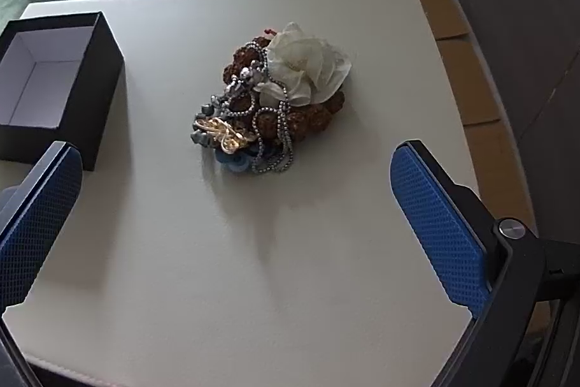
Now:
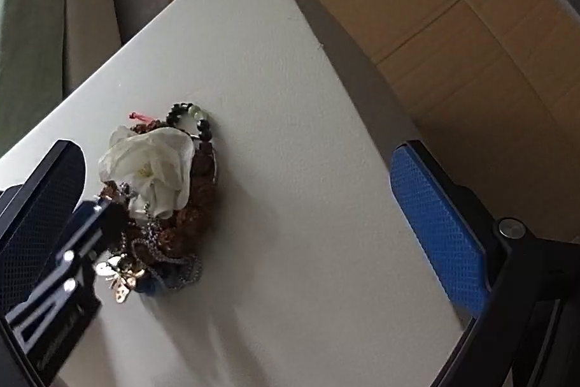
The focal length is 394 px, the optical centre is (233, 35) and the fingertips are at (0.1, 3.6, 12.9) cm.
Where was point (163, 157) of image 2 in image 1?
[324, 60]
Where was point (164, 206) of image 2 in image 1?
[304, 94]
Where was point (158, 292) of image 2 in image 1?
[243, 168]
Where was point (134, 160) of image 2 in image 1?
[294, 51]
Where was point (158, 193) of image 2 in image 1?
[303, 85]
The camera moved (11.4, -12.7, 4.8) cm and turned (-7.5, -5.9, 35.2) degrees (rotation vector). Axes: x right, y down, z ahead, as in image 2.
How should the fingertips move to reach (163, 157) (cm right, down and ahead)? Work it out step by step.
Match in image 1: (324, 60)
Lens distortion: small
With the camera's turn undone = (324, 60) rotated by (7.5, 5.9, -35.2) degrees = (348, -60)
Shift in y = -60 - 157 = -217 px
Pixels from centre = -60 - 35 = -95 px
Depth = (focal length · move down - pixels from centre · move ahead) / shift = (394 · (-12.7) - (-95) · 4.8) / (-217) = (-5003.8 - (-456)) / (-217) = -4547.8 / (-217) = 21.0 cm
Right of the camera ≈ -3.9 cm
Down from the camera ≈ 6.8 cm
Offset = (right, down, depth) - fingertips = (-3.9, 6.8, 21.0) - (0.1, 3.6, 12.9) = (-4.0, 3.2, 8.1) cm
Is that point where the fingertips would close? no
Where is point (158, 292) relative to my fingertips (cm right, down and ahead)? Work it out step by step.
Match in image 1: (243, 168)
Lens distortion: too large to triangulate
Depth by eye ≈ 19.8 cm
Right of the camera ≈ -4.5 cm
Down from the camera ≈ 15.6 cm
Offset = (right, down, depth) - fingertips = (-4.5, 15.6, 19.8) - (0.1, 3.6, 12.9) = (-4.6, 12.0, 6.9) cm
Is that point where the fingertips would close? no
